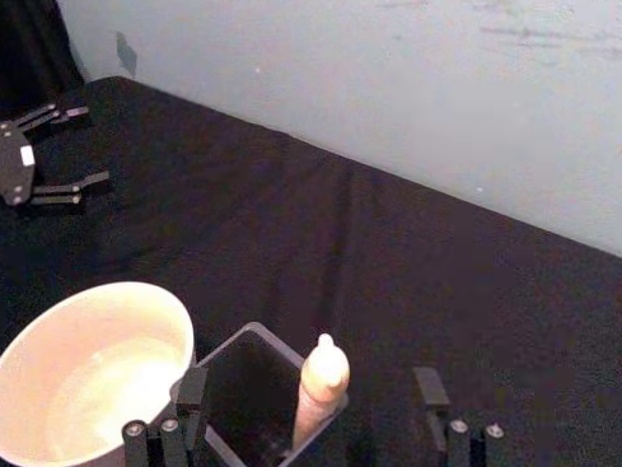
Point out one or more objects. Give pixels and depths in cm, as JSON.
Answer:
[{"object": "holder", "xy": [216, 446], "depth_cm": 19.4}, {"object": "ice cream cone", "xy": [322, 383], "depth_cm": 17.4}, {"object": "cup", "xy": [85, 383], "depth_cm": 34.9}]

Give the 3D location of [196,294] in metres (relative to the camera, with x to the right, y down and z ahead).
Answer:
(-0.098, 0.052, 0.426)

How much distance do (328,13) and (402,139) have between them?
13.6cm

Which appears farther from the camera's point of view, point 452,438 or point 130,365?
point 130,365

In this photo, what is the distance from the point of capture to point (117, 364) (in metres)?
0.360

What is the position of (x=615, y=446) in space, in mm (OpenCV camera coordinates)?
(172, 120, 291)

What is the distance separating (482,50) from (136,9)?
1.711ft

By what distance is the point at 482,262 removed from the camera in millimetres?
405

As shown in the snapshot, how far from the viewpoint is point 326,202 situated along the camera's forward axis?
492mm

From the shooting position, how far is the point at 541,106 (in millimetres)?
374

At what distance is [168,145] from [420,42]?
1.157 ft

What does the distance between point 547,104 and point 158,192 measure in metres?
0.394

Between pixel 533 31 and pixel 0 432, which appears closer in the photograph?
pixel 0 432

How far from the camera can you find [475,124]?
422mm

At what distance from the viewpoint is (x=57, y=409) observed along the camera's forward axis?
1.082ft

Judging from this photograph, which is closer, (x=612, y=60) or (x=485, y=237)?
(x=612, y=60)

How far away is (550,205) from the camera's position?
41.7cm

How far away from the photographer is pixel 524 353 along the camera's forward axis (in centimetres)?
34.2
